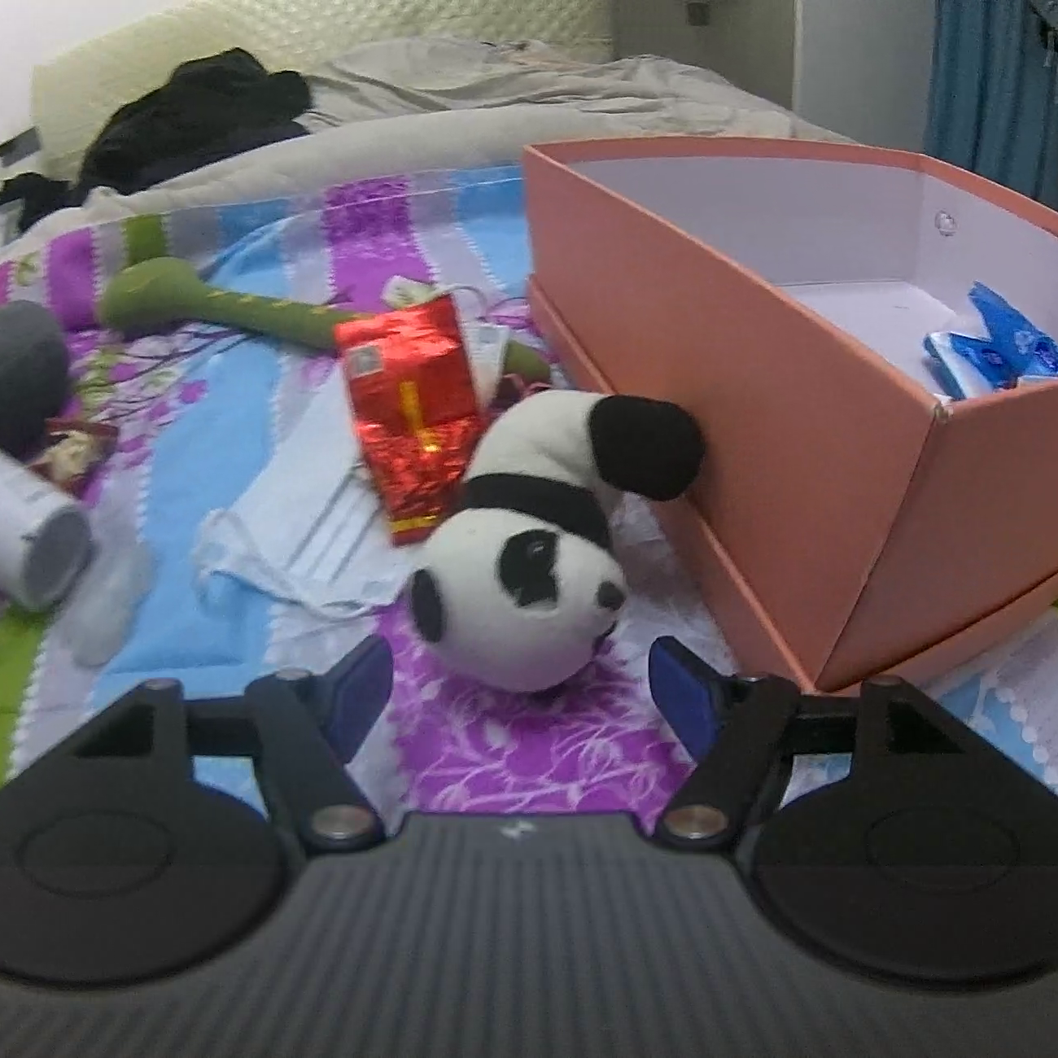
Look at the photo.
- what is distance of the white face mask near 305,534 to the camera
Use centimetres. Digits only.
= 24.3
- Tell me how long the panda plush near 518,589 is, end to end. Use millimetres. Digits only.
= 94
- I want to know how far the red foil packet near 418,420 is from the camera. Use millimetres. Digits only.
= 252
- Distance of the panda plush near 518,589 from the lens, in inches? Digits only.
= 6.1
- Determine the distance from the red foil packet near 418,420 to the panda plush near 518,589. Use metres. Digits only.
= 0.120
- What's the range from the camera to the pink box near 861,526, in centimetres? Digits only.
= 11.2
